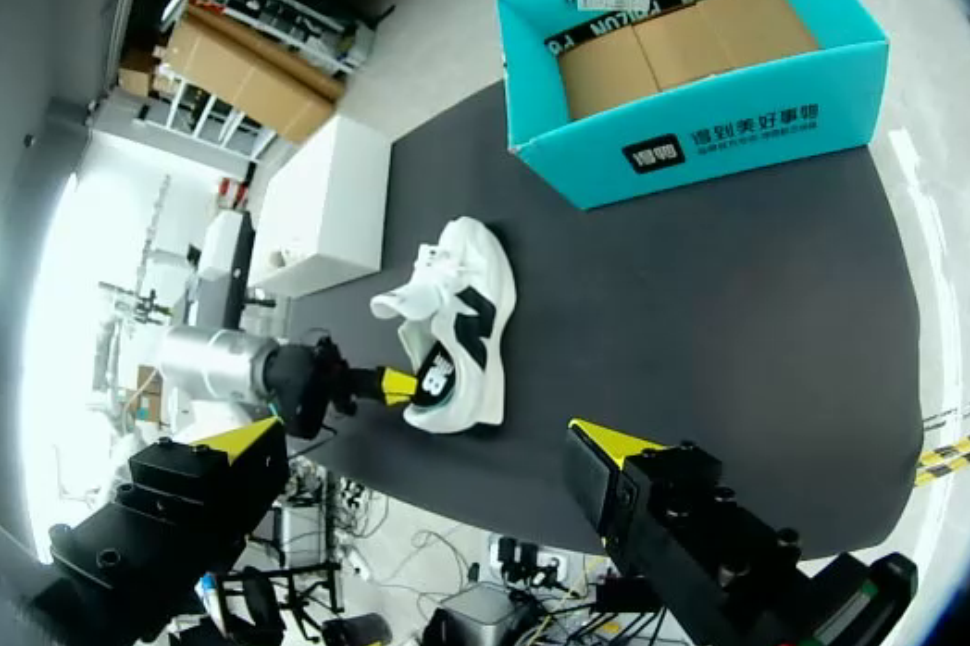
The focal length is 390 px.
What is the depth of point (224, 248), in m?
1.746
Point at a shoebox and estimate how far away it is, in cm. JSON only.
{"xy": [596, 100], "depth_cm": 45.3}
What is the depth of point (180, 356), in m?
0.472
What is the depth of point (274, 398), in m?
0.464
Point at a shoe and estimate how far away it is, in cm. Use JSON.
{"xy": [456, 304], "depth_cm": 46.6}
